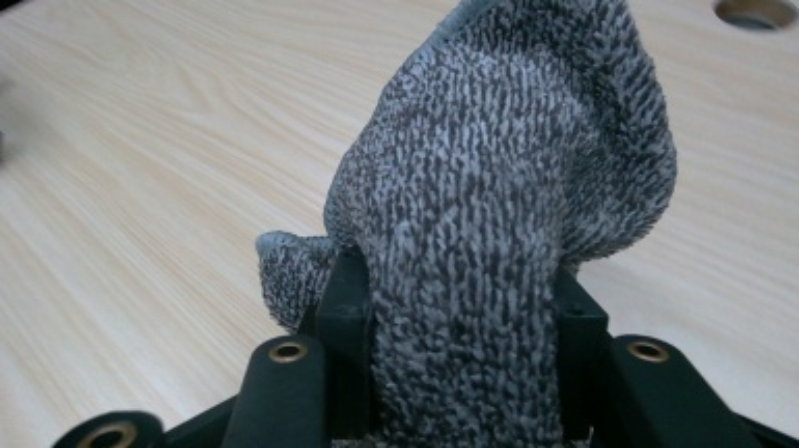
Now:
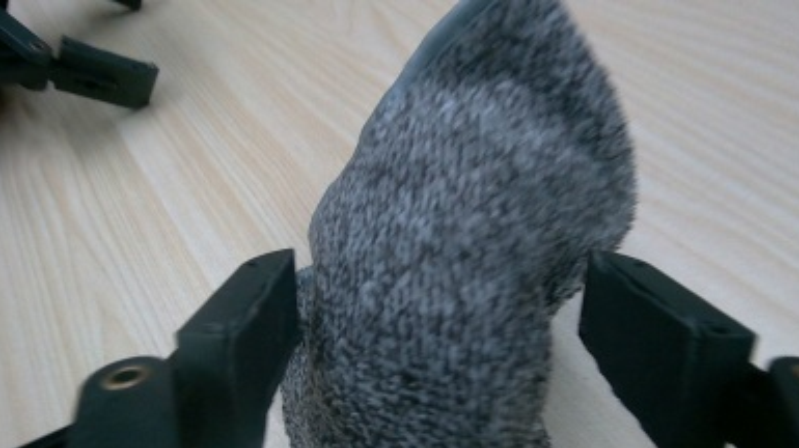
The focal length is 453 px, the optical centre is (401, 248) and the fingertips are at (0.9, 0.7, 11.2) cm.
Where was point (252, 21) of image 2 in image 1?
[84, 88]
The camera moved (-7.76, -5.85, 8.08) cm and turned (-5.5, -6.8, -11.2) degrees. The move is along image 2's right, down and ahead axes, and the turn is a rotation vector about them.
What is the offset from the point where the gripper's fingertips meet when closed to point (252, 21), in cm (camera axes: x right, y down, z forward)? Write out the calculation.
Match in image 1: (84, 88)
Lens distortion: small
Without the rotation = (84, 88) rotated by (5.5, 6.8, 11.2) degrees = (185, -3)
Disparity in x = 185 - 252 = -67 px
Pixels from centre = 185 - 401 = -216 px
Depth = (focal length * move right - pixels from centre * move ahead) / disparity = (453 * (-7.76) - (-216) * 8.08) / (-67) = (-3515.28 - (-1745.28)) / (-67) = -1770 / (-67) = 26.4 cm
Right of the camera ~ -8.8 cm
Down from the camera ~ -13.4 cm
From the fingertips = (right, down, depth) - fingertips = (-8.8, -13.4, 26.4) - (0.9, 0.7, 11.2) = (-9.7, -14.1, 15.2) cm
Would the fingertips close on that exact spot? no
